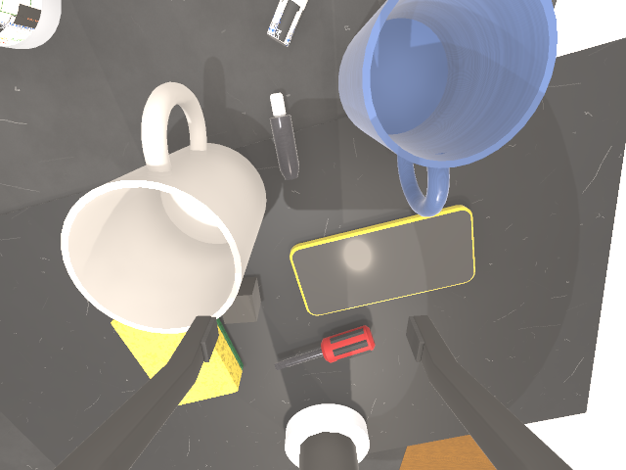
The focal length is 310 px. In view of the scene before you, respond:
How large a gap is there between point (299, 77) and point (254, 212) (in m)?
0.095

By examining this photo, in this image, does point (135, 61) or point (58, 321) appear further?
point (58, 321)

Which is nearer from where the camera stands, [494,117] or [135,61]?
[494,117]

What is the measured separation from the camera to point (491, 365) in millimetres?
313

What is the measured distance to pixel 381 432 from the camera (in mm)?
352

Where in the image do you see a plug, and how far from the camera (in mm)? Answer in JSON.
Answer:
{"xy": [284, 138], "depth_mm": 205}

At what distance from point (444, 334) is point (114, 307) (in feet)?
0.879

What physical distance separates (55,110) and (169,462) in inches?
15.02

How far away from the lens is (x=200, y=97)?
0.209 metres

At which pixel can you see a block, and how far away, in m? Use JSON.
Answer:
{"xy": [245, 303], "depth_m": 0.243}

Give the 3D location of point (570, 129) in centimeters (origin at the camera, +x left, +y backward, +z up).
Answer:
(-18.1, -22.0, 7.4)

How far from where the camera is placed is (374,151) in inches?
8.79

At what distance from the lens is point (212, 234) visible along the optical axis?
24.3 centimetres

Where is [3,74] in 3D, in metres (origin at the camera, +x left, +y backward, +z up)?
(0.198, -0.201, 0.102)

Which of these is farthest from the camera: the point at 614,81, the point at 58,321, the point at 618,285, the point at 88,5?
the point at 618,285

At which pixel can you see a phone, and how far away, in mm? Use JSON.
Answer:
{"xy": [385, 260], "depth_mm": 251}

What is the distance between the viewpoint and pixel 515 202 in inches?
9.51

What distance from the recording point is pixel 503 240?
0.255 m

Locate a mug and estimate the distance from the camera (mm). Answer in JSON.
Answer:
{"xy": [161, 234], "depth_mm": 219}

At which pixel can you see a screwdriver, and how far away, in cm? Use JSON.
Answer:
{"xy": [336, 347], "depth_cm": 27.3}

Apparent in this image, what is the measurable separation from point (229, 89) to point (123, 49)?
67mm

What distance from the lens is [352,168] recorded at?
22.8 cm
